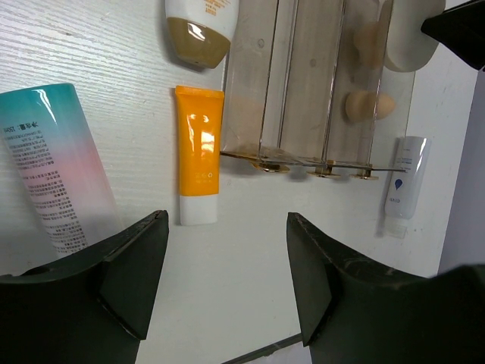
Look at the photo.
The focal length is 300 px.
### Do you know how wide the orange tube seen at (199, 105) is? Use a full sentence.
For the orange tube seen at (199, 105), the width is 1.3 in.

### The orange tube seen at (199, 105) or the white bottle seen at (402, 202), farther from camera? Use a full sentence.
Between the orange tube seen at (199, 105) and the white bottle seen at (402, 202), the greater distance from the camera belongs to the white bottle.

